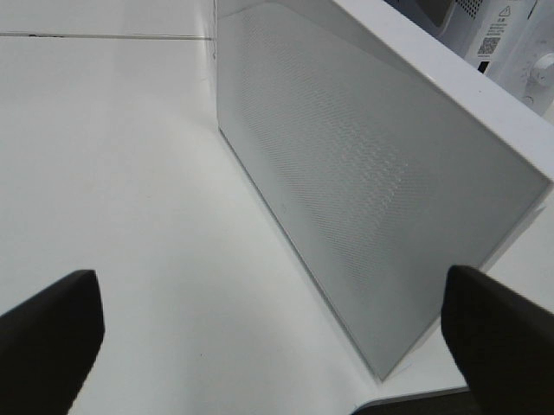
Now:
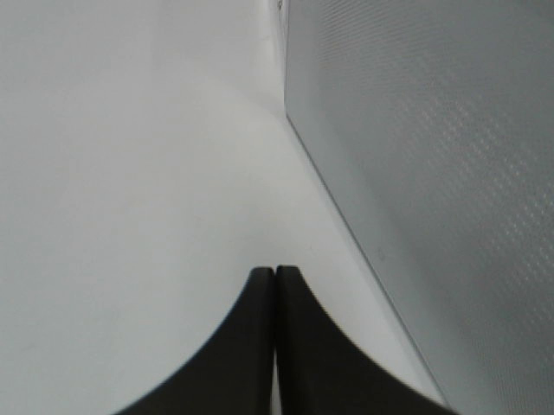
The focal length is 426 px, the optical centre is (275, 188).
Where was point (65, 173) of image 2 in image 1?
[37, 166]
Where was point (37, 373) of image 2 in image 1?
[12, 303]
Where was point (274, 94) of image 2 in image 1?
[209, 116]
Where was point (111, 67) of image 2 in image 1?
[78, 95]
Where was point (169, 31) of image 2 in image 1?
[127, 72]
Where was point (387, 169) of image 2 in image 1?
[279, 136]
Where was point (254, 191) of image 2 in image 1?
[193, 179]
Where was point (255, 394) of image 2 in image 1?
on the gripper
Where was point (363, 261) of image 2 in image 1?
[273, 222]
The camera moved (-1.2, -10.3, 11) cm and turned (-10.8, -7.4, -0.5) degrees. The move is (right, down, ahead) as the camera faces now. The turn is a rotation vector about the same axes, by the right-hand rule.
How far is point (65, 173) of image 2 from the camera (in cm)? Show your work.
In image 1: (37, 166)
Lens distortion: small
Without the rotation = (37, 166) rotated by (10.8, 7.4, 0.5) degrees = (100, 86)
Disparity in y = 86 - 173 = -87 px
Pixels from centre = 86 - 188 = -102 px
Depth = (focal length * move down - pixels from centre * move ahead) / disparity = (426 * (-10.3) - (-102) * 11) / (-87) = (-4387.8 - (-1122)) / (-87) = -3265.8 / (-87) = 37.5 cm
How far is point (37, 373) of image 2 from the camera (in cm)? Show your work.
In image 1: (12, 303)
Lens distortion: small
Without the rotation = (12, 303) rotated by (10.8, 7.4, 0.5) degrees = (89, 214)
Disparity in y = 214 - 373 = -159 px
Pixels from centre = 214 - 188 = 26 px
Depth = (focal length * move down - pixels from centre * move ahead) / disparity = (426 * (-10.3) - 26 * 11) / (-159) = (-4387.8 - 286) / (-159) = -4673.8 / (-159) = 29.4 cm
